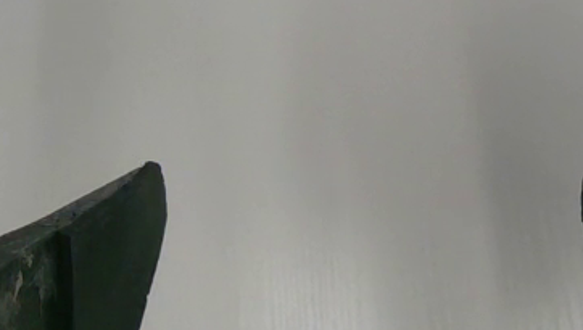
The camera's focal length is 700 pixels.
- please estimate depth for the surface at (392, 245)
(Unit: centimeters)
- 28.6 cm
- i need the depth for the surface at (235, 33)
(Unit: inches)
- 13.2 in
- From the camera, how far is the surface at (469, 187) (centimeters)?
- 26.9 cm
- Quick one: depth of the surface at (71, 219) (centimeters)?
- 11.6 cm
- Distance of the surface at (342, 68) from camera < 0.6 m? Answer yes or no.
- yes
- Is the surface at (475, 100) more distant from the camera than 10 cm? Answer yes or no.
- yes
